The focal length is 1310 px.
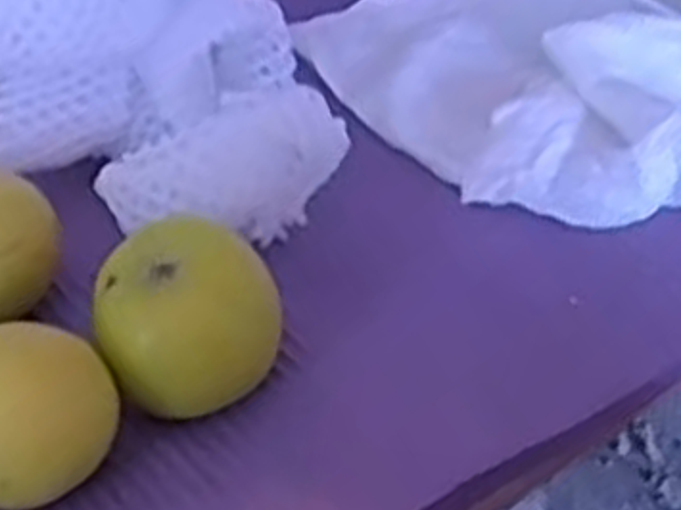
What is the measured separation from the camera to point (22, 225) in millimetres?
469

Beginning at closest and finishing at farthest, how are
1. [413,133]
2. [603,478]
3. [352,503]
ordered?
[352,503]
[413,133]
[603,478]

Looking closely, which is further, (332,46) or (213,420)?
(332,46)

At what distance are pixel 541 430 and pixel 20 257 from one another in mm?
192

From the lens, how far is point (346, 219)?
52.4cm

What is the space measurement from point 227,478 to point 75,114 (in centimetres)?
16.6

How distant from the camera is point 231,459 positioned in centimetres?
43.9

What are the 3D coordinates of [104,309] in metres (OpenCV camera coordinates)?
(-0.077, 0.018, 0.435)

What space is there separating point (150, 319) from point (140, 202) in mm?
57

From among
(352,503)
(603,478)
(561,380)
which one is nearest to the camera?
(352,503)

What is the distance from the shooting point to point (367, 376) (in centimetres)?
46.5

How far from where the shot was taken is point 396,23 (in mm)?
613

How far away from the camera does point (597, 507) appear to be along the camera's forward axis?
853 mm

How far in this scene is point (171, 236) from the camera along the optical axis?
445 mm

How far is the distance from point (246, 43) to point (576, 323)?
0.170 meters

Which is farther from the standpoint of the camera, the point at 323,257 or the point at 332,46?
the point at 332,46

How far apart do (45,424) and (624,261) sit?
0.746ft

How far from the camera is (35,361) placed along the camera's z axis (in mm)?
420

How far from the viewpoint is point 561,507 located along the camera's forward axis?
2.924 ft

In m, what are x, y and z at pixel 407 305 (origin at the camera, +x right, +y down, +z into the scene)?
(0.025, 0.019, 0.488)

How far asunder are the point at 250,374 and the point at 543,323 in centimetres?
11.2

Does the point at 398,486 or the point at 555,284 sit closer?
the point at 398,486

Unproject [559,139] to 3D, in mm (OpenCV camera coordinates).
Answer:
(91, -48, 540)
